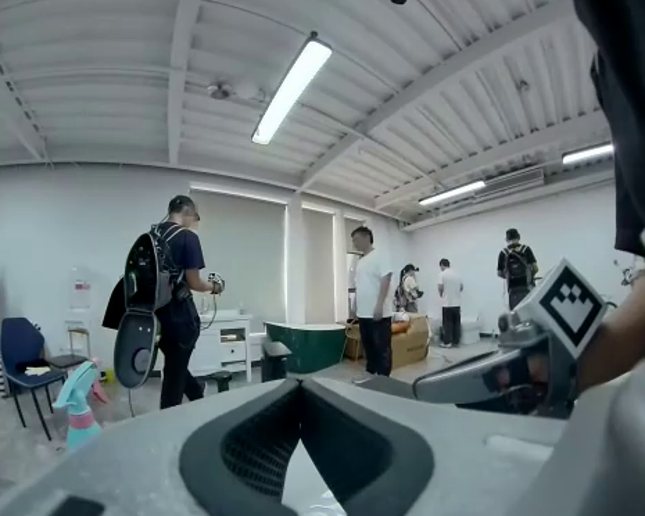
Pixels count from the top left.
Distance to the surface at (414,185) exceeds distance to the surface at (303,466) by how much (cm)? Use a full sentence.

The extra depth of the surface at (414,185) over the surface at (303,466) is 343 cm.

From the surface at (303,466), how far is the surface at (458,321) (cm)? Use a full sentence.

The surface at (458,321) lies at a distance from the surface at (303,466) of about 427 cm.

What's the camera's distance to the surface at (291,121) (cm)? Use a full sentence.

By my estimate, the surface at (291,121) is 219 cm from the camera.

